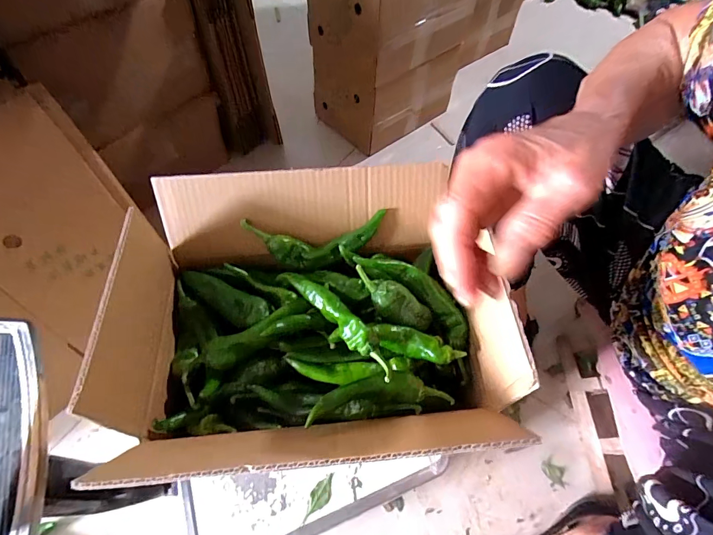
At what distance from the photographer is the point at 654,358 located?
0.384 m

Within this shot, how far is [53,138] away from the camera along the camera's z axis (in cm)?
50.1

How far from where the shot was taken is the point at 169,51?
28.18 inches

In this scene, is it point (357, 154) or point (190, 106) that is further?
point (357, 154)

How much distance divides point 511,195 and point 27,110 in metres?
0.572

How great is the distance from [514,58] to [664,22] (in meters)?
1.659

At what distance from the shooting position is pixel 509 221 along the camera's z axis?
21.6 cm

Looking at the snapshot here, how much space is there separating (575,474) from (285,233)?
0.580 metres

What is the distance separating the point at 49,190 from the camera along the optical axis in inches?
20.45

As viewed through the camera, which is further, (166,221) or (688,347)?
(166,221)

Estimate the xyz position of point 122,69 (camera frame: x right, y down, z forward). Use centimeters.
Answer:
(-42.1, -35.7, 69.4)

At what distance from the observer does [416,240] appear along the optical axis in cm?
42.3

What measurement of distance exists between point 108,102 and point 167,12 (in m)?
0.200

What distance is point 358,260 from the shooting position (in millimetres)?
367

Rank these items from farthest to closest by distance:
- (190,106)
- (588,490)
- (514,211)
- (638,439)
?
(190,106), (588,490), (638,439), (514,211)

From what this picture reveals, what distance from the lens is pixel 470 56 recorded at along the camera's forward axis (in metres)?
1.332

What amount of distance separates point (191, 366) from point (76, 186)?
1.191 ft

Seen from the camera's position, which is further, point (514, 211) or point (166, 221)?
point (166, 221)

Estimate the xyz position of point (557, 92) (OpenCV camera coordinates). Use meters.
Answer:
(0.185, -0.161, 0.355)

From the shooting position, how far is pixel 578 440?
621 mm

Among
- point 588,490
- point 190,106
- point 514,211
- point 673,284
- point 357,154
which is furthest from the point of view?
point 357,154

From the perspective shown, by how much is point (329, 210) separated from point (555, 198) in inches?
9.27

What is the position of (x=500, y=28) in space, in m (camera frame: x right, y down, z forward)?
(0.523, -0.866, 1.395)
